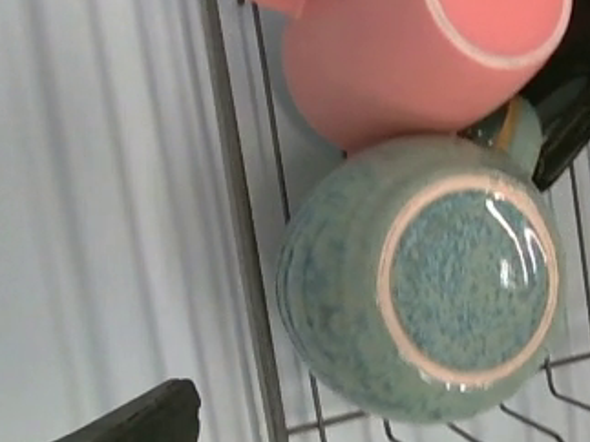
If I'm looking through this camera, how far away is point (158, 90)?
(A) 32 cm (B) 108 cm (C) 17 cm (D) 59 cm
A
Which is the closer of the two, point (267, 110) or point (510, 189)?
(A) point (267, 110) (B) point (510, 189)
B
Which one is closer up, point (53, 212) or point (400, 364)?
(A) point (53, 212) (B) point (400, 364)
B
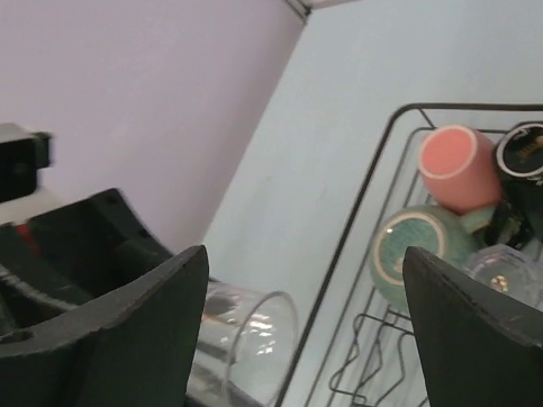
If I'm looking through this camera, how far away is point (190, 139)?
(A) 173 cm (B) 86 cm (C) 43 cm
B
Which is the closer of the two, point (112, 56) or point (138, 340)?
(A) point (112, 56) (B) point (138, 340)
B
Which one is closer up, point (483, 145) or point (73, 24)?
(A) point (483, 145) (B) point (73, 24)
A
